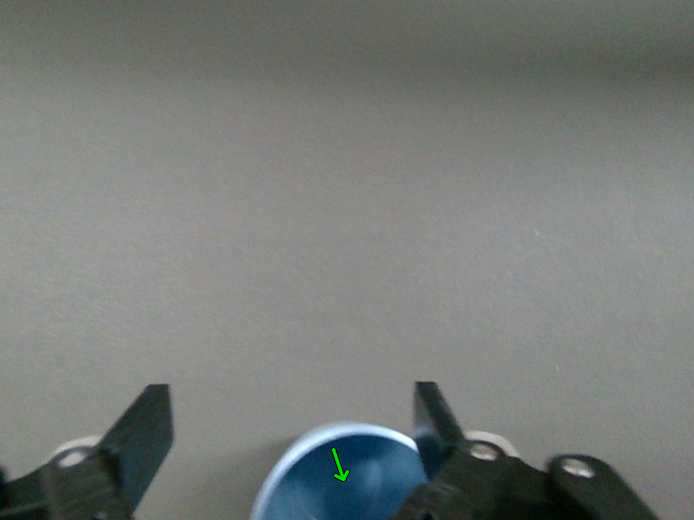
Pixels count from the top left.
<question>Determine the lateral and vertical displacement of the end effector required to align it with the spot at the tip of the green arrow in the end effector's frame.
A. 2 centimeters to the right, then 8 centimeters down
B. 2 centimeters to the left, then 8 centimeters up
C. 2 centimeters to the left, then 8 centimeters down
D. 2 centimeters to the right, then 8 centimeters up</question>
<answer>A.</answer>
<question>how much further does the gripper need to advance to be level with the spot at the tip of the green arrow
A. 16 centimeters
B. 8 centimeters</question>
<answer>B.</answer>
